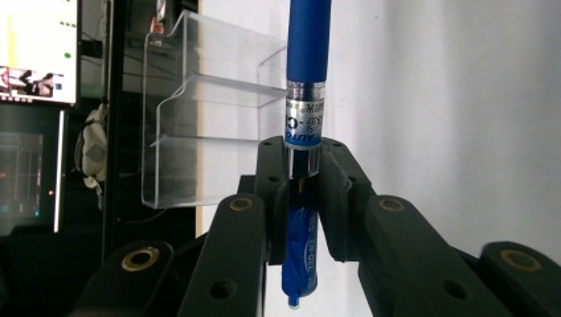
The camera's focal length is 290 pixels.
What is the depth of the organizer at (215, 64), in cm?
19.7
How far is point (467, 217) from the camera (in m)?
0.122
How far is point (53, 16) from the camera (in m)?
1.420
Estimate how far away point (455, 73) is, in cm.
12.7
